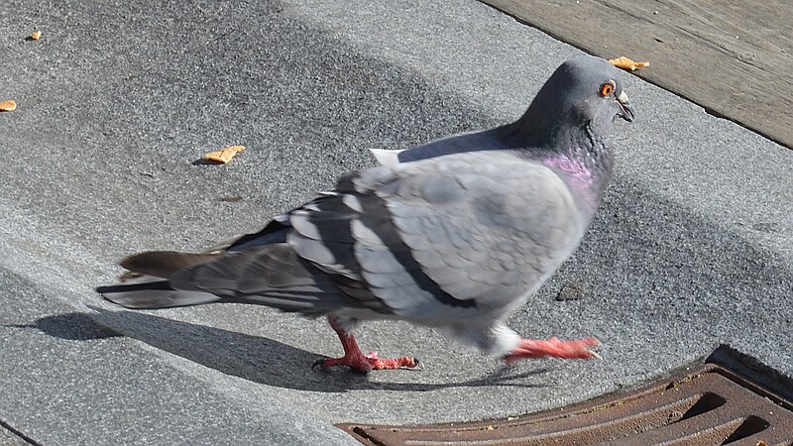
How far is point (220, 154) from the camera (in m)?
4.645
